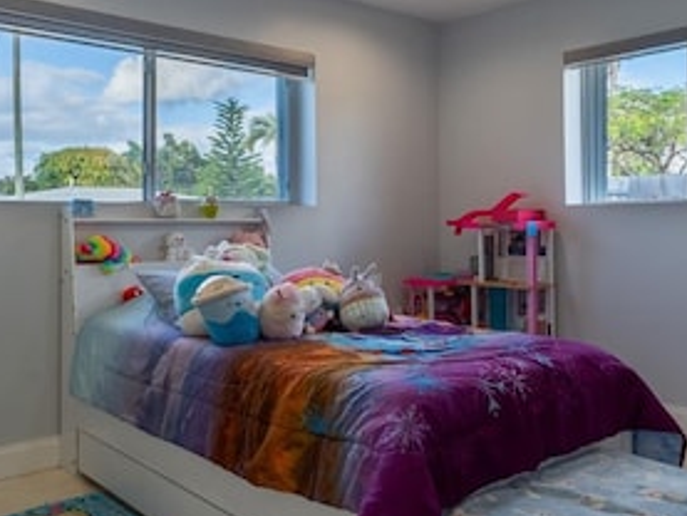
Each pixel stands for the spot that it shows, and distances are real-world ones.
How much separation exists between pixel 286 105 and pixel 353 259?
3.47ft

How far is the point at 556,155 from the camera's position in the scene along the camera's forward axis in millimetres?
4119

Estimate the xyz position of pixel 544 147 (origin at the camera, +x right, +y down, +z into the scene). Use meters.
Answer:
(1.23, -0.69, 4.19)

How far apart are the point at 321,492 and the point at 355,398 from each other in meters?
0.25

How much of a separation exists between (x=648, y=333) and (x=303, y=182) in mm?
2149

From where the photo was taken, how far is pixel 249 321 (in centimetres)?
241

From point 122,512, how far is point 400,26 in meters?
3.39

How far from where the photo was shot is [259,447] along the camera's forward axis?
6.59 ft

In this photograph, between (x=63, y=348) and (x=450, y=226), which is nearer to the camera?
(x=63, y=348)

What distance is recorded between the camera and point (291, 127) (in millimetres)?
4219

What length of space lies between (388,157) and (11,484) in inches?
111

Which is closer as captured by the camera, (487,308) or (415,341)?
(415,341)

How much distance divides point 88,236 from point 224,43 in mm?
1290

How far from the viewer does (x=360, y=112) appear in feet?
14.4

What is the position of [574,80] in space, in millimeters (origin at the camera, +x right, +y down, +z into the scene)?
(1395, -1085, 4089)

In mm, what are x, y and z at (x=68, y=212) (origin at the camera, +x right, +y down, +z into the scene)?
(-1284, -224, 3189)

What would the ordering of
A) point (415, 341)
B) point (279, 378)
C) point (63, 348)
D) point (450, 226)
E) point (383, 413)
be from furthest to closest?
point (450, 226) → point (63, 348) → point (415, 341) → point (279, 378) → point (383, 413)

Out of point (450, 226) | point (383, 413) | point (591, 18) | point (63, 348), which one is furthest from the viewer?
point (450, 226)

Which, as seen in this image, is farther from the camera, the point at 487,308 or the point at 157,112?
the point at 487,308

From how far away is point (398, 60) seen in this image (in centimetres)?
457

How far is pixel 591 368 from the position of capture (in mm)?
2214

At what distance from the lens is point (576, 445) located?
2.08 meters

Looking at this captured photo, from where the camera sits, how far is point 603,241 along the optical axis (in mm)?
3977
